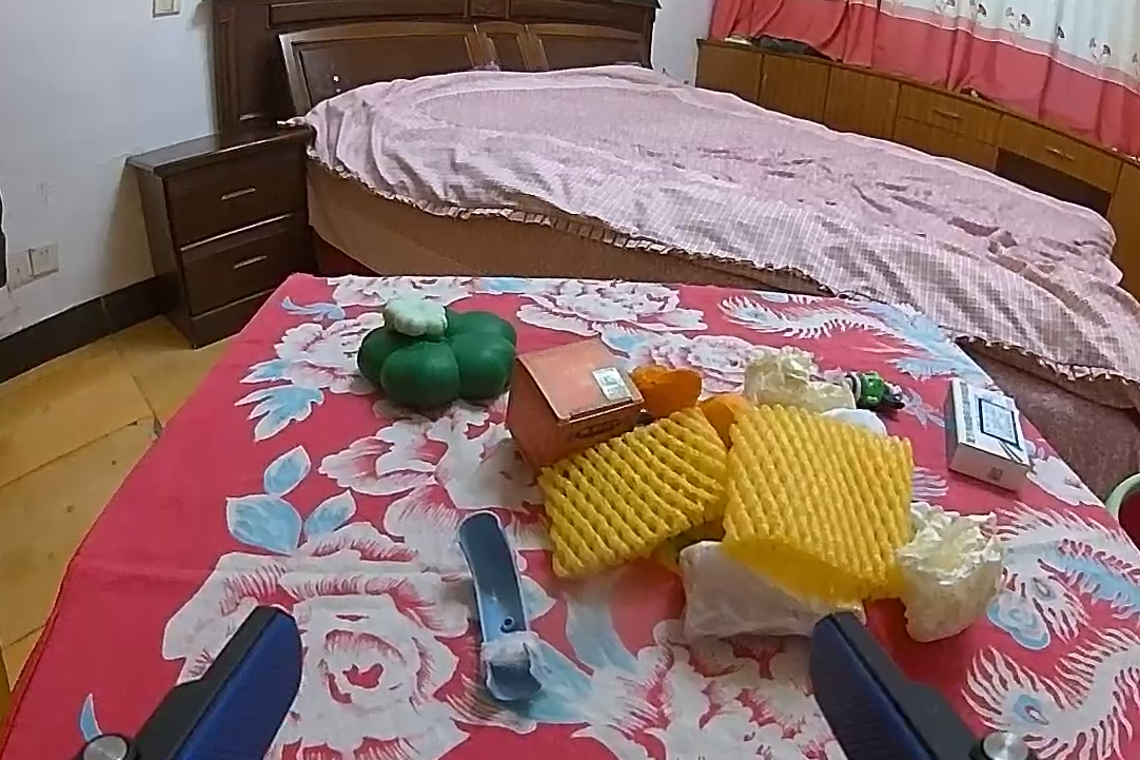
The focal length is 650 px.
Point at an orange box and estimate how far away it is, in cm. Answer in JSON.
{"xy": [575, 398], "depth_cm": 27.6}
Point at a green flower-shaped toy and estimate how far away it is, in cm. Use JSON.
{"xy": [429, 356], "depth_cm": 34.7}
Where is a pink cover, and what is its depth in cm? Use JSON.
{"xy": [541, 156], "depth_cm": 118.9}
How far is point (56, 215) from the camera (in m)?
1.319
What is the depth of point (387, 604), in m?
0.240
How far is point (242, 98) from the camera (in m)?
1.582
